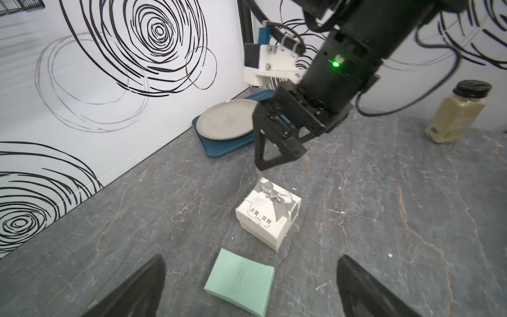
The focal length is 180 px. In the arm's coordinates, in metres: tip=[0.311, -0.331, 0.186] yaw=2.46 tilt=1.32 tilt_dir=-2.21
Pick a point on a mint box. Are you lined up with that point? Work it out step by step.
Mint box: pixel (240, 285)
Where the gripper would land if it went straight down: below the picture
Gap right in the picture ≈ -0.039 m
Gap up in the picture ≈ 0.031 m
Picture right, in the arm's axes = (cos(yaw), sin(yaw)) = (cos(2.46), sin(2.46)) = (-0.777, 0.630)
Picture up, in the arm's axes = (-sin(yaw), cos(yaw)) = (-0.630, -0.777)
Move = gap right × picture right + gap up × picture up = -0.039 × (-0.777, 0.630) + 0.031 × (-0.630, -0.777) = (0.011, -0.049) m
Target = tip + move = (0.311, -0.331) + (0.011, -0.049) = (0.322, -0.380) m
Distance to move = √(0.011² + (-0.049)²) = 0.050 m
Lined up (within 0.02 m)? 0.050 ≥ 0.02, so no
